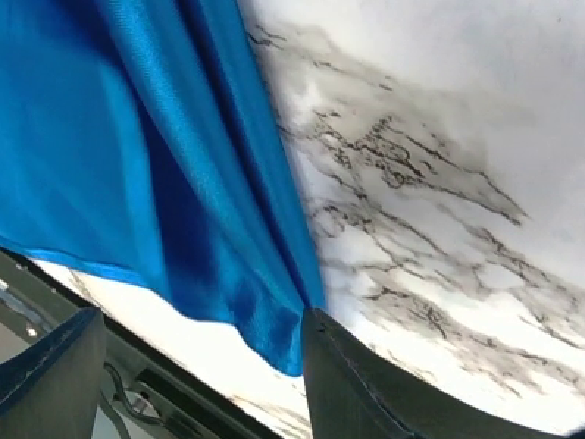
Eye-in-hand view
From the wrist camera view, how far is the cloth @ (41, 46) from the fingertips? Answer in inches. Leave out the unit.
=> 3.7
